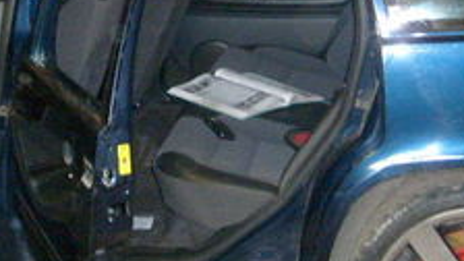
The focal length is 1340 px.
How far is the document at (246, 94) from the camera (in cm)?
391.2
